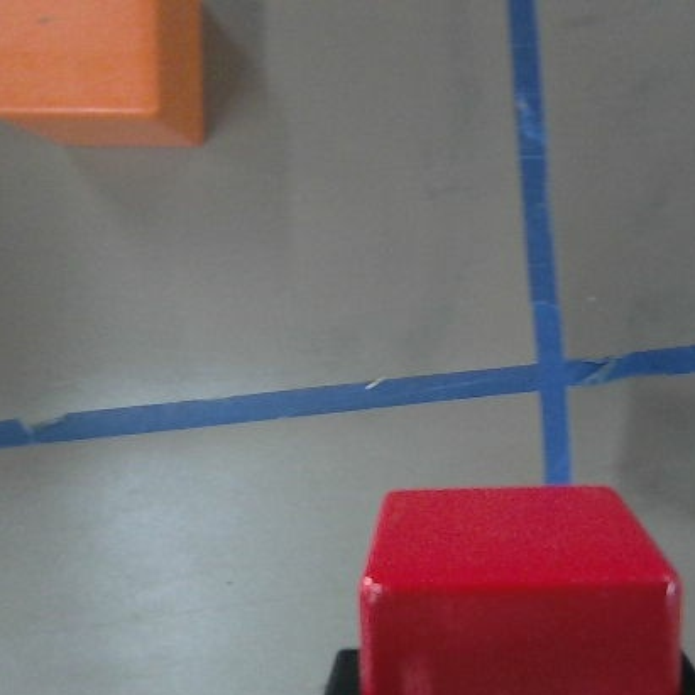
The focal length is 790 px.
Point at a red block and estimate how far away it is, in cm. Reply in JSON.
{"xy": [519, 607], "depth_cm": 12.6}
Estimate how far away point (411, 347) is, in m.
0.281
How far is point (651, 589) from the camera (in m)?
0.125
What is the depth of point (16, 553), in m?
0.287
